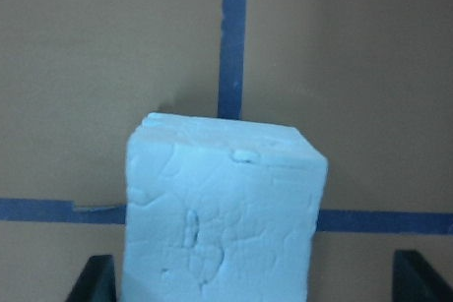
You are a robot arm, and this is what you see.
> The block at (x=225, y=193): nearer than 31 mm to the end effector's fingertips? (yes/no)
no
